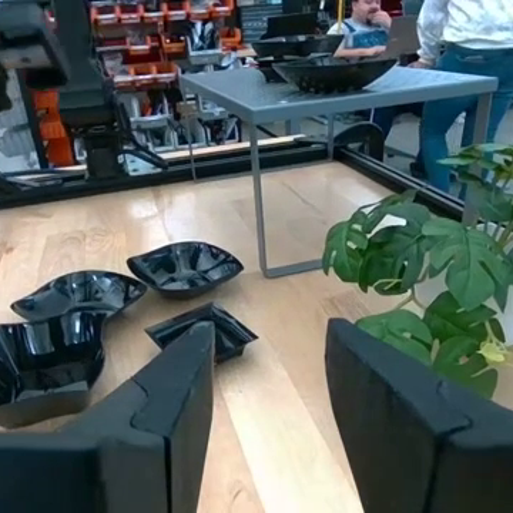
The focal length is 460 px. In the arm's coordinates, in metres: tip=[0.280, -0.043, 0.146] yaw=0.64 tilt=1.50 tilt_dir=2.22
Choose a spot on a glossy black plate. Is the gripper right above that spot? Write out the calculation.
Glossy black plate: at (37, 358)
Spot straight below the gripper: below the picture
Error right in the picture ≈ -0.157 m
Error up in the picture ≈ 0.181 m
Picture right, in the arm's axes = (cos(yaw), sin(yaw)) = (cos(0.64), sin(0.64)) = (0.802, 0.597)
Picture up, in the arm's axes = (-sin(yaw), cos(yaw)) = (-0.597, 0.802)
Move = error right × picture right + error up × picture up = -0.157 × (0.802, 0.597) + 0.181 × (-0.597, 0.802) = (-0.234, 0.051) m
New position = tip + move = (0.280, -0.043) + (-0.234, 0.051) = (0.046, 0.008) m
Distance to move = √((-0.234)² + 0.051²) = 0.239 m
Lined up (within 0.02 m)? 0.239 ≥ 0.02, so no
